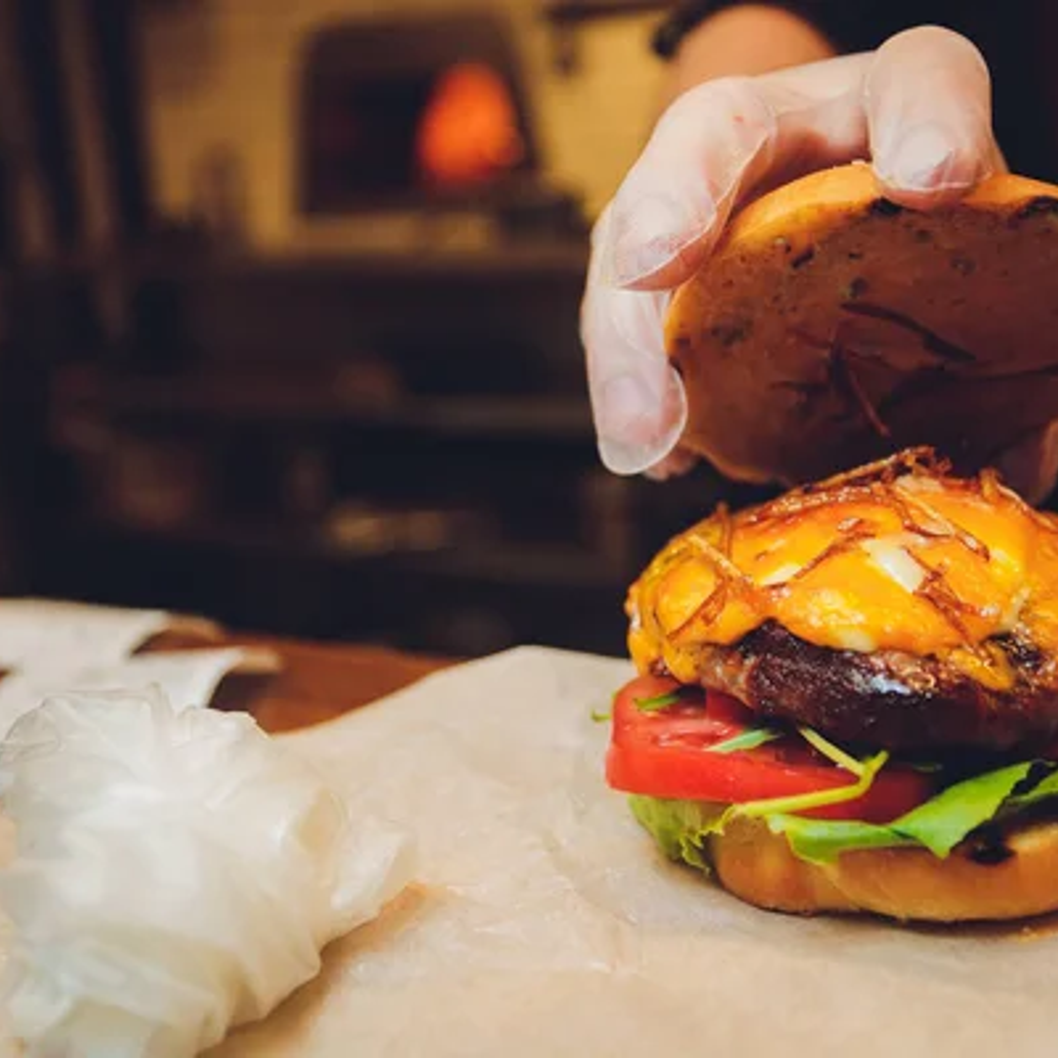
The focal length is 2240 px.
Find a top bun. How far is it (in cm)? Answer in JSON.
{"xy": [903, 324], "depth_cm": 49.2}
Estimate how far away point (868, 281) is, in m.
0.477
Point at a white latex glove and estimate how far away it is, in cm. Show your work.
Position in the image: (749, 160)
Edges: (591, 361), (972, 48)
Span in pixels = √((972 - 591)² + (361 - 48)²) = 493 px
Actual span ≈ 10.6 cm
Distance = focal length × actual span / span in pixels = 2240 × 10.6 / 493 = 48.2 cm
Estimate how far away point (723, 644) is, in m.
0.466
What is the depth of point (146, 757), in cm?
44.7
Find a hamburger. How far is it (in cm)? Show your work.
Position in the image: (908, 580)
Edges: (860, 173), (913, 919)
Span in pixels = √((913 - 860)² + (919 - 173)²) = 748 px
Actual span ≈ 15.5 cm
Distance = focal length × actual span / span in pixels = 2240 × 15.5 / 748 = 46.4 cm
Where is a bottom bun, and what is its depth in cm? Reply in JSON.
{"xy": [950, 879], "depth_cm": 44.7}
